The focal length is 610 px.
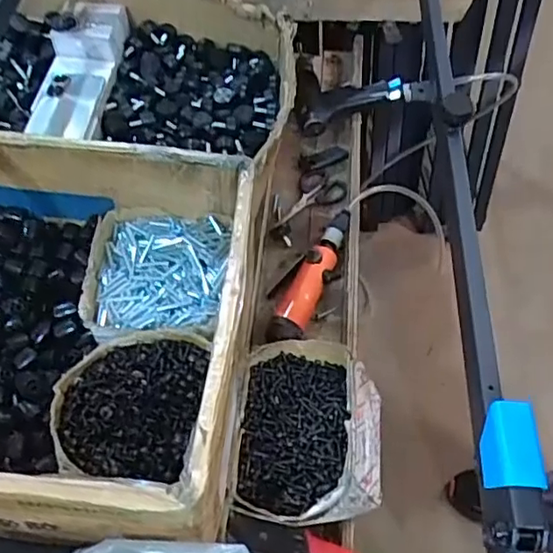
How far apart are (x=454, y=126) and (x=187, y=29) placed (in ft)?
1.667

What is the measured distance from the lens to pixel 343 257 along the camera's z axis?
31.99 inches

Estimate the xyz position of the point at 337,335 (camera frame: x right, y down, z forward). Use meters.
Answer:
(0.077, 0.074, 0.766)

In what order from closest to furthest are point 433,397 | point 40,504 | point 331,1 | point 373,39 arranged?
point 40,504
point 331,1
point 373,39
point 433,397

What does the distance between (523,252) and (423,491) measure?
2.418 ft

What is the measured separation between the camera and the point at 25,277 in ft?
2.245

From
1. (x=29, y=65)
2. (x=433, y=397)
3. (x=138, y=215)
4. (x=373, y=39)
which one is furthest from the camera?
(x=433, y=397)

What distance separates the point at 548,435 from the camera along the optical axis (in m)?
1.703

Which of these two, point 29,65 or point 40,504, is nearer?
point 40,504

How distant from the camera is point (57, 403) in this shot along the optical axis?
56.0 cm

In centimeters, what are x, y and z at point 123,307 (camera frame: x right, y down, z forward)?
(-15.9, 3.2, 63.5)

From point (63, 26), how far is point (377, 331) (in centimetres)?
97.3

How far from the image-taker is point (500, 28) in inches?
43.36

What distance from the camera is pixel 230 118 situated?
806 millimetres

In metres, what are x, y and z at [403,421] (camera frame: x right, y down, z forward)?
(0.286, 0.326, 1.369)

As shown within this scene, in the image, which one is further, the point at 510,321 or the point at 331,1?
the point at 510,321

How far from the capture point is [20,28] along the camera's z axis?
87.7 centimetres

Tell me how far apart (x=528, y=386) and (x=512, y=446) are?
57.31 inches

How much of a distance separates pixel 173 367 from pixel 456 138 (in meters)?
0.345

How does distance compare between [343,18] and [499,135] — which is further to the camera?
[499,135]

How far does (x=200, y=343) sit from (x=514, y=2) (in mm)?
873

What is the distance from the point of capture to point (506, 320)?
5.460ft

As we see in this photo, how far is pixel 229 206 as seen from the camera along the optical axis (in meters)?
0.672
